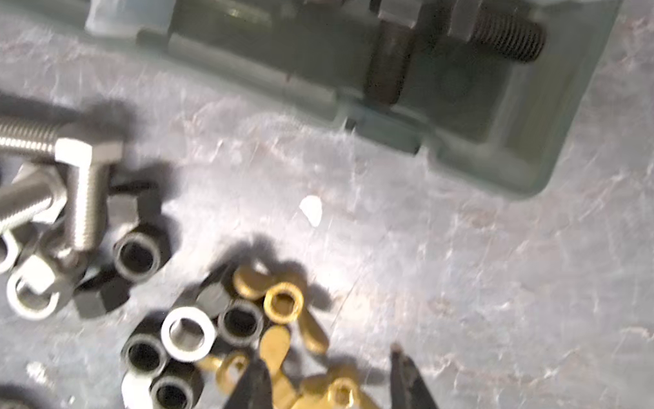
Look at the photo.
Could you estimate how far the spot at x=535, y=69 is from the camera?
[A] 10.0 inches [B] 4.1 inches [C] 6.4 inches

C

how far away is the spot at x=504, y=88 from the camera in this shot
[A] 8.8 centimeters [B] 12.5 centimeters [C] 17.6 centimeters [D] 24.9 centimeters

C

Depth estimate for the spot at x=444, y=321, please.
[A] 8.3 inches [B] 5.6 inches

A

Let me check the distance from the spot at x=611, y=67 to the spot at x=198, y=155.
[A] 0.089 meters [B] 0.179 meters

B

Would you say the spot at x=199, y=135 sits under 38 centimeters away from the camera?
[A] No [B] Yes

B

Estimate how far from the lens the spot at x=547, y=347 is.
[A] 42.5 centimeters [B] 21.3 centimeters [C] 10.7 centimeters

B

